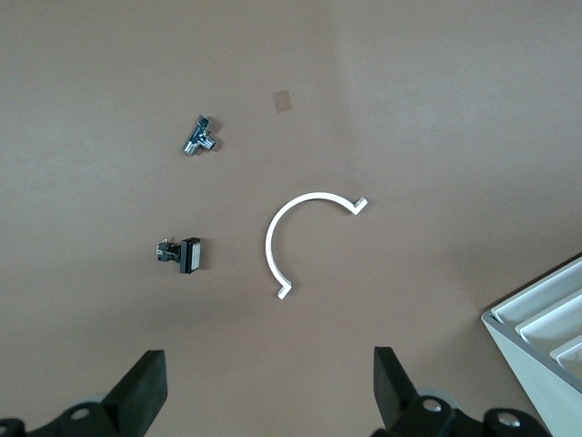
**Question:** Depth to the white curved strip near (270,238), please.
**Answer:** 53.4 centimetres.

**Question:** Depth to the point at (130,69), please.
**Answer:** 51.5 centimetres.

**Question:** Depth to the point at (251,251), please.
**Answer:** 55.1 centimetres.

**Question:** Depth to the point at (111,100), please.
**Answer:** 52.0 centimetres.

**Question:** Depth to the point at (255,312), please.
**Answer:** 56.3 centimetres.

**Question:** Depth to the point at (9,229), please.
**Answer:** 54.4 centimetres.

